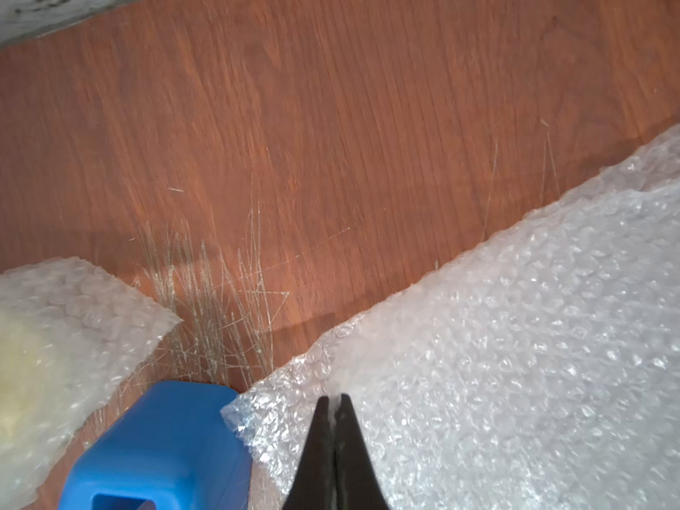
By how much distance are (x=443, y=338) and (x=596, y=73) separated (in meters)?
0.138

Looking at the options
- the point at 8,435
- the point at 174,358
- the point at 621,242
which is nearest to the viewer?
the point at 8,435

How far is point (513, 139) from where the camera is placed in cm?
13.8

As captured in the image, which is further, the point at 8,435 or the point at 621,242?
the point at 621,242

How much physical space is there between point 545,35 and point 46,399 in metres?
0.251

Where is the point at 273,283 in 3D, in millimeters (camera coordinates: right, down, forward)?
(-34, 13, 143)

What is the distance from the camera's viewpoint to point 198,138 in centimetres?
14.0

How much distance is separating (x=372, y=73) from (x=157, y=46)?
0.107m

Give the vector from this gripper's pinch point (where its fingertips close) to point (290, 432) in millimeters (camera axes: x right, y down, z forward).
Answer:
(-23, 30, 42)

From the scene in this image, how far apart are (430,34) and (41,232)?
21.6 cm

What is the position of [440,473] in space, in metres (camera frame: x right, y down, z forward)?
(0.047, 0.095, 0.135)

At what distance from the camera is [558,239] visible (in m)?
0.129

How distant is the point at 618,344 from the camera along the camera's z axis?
0.124 metres

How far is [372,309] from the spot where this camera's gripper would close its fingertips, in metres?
0.054

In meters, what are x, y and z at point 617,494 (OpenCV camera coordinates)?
(0.124, 0.100, 0.131)

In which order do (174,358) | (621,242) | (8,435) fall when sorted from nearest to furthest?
(8,435) < (621,242) < (174,358)

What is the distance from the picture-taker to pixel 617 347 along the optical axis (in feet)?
0.407

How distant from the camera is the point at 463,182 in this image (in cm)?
14.0

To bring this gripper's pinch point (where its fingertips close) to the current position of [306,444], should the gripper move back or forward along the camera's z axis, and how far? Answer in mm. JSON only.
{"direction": "back", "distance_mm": 23}

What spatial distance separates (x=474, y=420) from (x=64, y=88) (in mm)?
249

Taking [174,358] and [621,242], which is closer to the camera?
[621,242]

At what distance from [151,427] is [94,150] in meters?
0.126

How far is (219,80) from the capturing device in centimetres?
13.9

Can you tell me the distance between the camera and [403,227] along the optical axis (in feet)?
0.463

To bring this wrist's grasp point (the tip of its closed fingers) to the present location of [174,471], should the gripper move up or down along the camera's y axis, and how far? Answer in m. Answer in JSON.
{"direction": "down", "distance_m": 0.025}

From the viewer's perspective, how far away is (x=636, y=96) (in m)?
0.137
